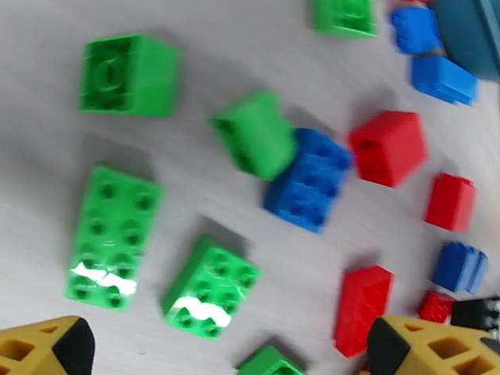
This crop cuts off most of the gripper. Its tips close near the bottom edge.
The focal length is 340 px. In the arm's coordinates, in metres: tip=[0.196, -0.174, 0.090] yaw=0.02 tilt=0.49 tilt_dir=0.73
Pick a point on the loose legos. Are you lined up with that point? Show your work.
Loose legos: pixel (254, 132)
Where the gripper would land: (160, 253)
Gap right in the picture ~ 0.035 m
Gap up in the picture ~ 0.061 m
Picture right, in the arm's axes = (cos(yaw), sin(yaw)) = (cos(0.02), sin(0.02)) = (1.000, 0.020)
Picture up, in the arm's axes = (-sin(yaw), cos(yaw)) = (-0.020, 1.000)
Move = gap right * picture right + gap up * picture up = 0.035 * (1.000, 0.020) + 0.061 * (-0.020, 1.000) = (0.034, 0.062) m
Goal = tip + move = (0.196, -0.174) + (0.034, 0.062) = (0.230, -0.112) m
Distance to move = sqrt(0.034**2 + 0.062**2) = 0.071 m
Lined up (within 0.02 m)? 0.071 >= 0.02, so no
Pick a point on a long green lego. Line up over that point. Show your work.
Long green lego: pixel (113, 240)
Where the gripper would land: (160, 253)
Gap right in the picture ~ -0.025 m
Gap up in the picture ~ 0.016 m
Picture right, in the arm's axes = (cos(yaw), sin(yaw)) = (cos(0.02), sin(0.02)) = (1.000, 0.020)
Picture up, in the arm's axes = (-sin(yaw), cos(yaw)) = (-0.020, 1.000)
Move = gap right * picture right + gap up * picture up = -0.025 * (1.000, 0.020) + 0.016 * (-0.020, 1.000) = (-0.025, 0.015) m
Goal = tip + move = (0.196, -0.174) + (-0.025, 0.015) = (0.171, -0.159) m
Distance to move = sqrt((-0.025)**2 + 0.015**2) = 0.029 m
Lined up already (within 0.02 m)? 0.029 >= 0.02, so no
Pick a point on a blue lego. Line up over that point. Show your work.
Blue lego: pixel (306, 179)
Where the gripper would land: (160, 253)
Gap right in the picture ~ 0.072 m
Gap up in the picture ~ 0.038 m
Picture right, in the arm's axes = (cos(yaw), sin(yaw)) = (cos(0.02), sin(0.02)) = (1.000, 0.020)
Picture up, in the arm's axes = (-sin(yaw), cos(yaw)) = (-0.020, 1.000)
Move = gap right * picture right + gap up * picture up = 0.072 * (1.000, 0.020) + 0.038 * (-0.020, 1.000) = (0.071, 0.039) m
Goal = tip + move = (0.196, -0.174) + (0.071, 0.039) = (0.267, -0.135) m
Distance to move = sqrt(0.071**2 + 0.039**2) = 0.081 m
Lined up already (within 0.02 m)? 0.081 >= 0.02, so no
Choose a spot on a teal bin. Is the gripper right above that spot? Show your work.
Teal bin: pixel (472, 11)
Where the gripper would land: (160, 253)
Gap right in the picture ~ 0.196 m
Gap up in the picture ~ 0.158 m
Picture right, in the arm's axes = (cos(yaw), sin(yaw)) = (cos(0.02), sin(0.02)) = (1.000, 0.020)
Picture up, in the arm's axes = (-sin(yaw), cos(yaw)) = (-0.020, 1.000)
Move = gap right * picture right + gap up * picture up = 0.196 * (1.000, 0.020) + 0.158 * (-0.020, 1.000) = (0.193, 0.162) m
Goal = tip + move = (0.196, -0.174) + (0.193, 0.162) = (0.389, -0.012) m
Distance to move = sqrt(0.193**2 + 0.162**2) = 0.252 m
Lined up (within 0.02 m)? 0.252 >= 0.02, so no
